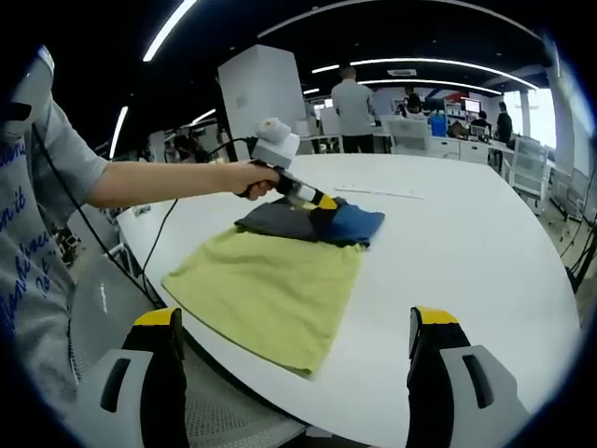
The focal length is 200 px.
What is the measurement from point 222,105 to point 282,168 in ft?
12.63

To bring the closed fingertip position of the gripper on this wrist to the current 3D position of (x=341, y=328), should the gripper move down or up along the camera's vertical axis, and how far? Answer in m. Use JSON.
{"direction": "down", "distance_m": 0.076}

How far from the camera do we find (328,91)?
4.95 metres

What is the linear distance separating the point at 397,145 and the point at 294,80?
2480 millimetres

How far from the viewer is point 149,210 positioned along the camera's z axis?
97.6cm

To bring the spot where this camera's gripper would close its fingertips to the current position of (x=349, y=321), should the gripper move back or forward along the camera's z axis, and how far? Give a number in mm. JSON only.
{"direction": "forward", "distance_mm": 99}

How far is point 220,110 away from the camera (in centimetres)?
321.8

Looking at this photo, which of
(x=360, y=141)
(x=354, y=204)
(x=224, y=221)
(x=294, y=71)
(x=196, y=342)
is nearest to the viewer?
(x=196, y=342)

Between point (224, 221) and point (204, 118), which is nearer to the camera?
point (224, 221)

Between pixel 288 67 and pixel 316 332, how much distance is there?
3934mm

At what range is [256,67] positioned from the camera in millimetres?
2359

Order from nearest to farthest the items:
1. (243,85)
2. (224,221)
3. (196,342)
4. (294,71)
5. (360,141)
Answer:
(196,342), (224,221), (360,141), (243,85), (294,71)

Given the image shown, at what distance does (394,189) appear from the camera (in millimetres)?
562

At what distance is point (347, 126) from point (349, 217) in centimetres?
182.1

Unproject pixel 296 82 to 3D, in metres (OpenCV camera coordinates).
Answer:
(0.013, -2.639, 2.988)

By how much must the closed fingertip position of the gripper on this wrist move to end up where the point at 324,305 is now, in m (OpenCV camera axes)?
(0.028, 0.057, 0.128)

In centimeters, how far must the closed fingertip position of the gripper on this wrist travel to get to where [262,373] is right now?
14.0

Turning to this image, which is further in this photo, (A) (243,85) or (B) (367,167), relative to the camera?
(A) (243,85)

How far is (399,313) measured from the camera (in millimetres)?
216

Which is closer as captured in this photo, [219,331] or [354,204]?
[219,331]

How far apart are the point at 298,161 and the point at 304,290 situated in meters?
0.96

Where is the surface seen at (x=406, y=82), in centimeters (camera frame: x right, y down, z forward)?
(332.1, -425.5, 406.7)

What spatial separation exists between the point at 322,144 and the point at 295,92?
1.20 metres

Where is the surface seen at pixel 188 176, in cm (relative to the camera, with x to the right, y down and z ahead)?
(-16.1, -7.2, 26.2)

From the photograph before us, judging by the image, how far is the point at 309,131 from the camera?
2619mm

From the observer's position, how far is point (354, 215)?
17.80 inches

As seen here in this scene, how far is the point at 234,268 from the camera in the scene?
1.207 feet
